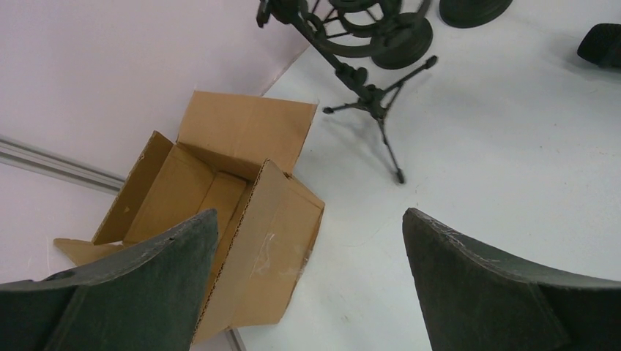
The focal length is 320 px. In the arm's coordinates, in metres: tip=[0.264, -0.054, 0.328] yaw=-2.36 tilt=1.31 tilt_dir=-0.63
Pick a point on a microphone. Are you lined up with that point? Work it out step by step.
Microphone: at (600, 45)
Spot straight below the gripper: (436, 274)
Error right in the picture ≈ 0.227 m
Error up in the picture ≈ 0.241 m
Picture right, in the arm's axes = (cos(yaw), sin(yaw)) = (cos(-2.36), sin(-2.36)) = (-0.710, -0.704)
Picture up, in the arm's axes = (-sin(yaw), cos(yaw)) = (0.704, -0.710)
Move = error right · picture right + error up · picture up = 0.227 · (-0.710, -0.704) + 0.241 · (0.704, -0.710) = (0.008, -0.331) m
New position = tip + move = (0.264, -0.054) + (0.008, -0.331) = (0.272, -0.385) m
Distance to move = √(0.008² + (-0.331)²) = 0.331 m
Lined up (within 0.02 m)? 0.331 ≥ 0.02, so no
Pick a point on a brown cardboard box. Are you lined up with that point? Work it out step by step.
Brown cardboard box: at (247, 124)
Spot straight below the gripper: (436, 274)
Error right in the picture ≈ -0.221 m
Error up in the picture ≈ 0.221 m
Picture right, in the arm's axes = (cos(yaw), sin(yaw)) = (cos(-2.36), sin(-2.36)) = (-0.710, -0.704)
Picture up, in the arm's axes = (-sin(yaw), cos(yaw)) = (0.704, -0.710)
Move = error right · picture right + error up · picture up = -0.221 · (-0.710, -0.704) + 0.221 · (0.704, -0.710) = (0.312, -0.001) m
New position = tip + move = (0.264, -0.054) + (0.312, -0.001) = (0.576, -0.055) m
Distance to move = √(0.312² + (-0.001)²) = 0.312 m
Lined up (within 0.02 m)? 0.312 ≥ 0.02, so no
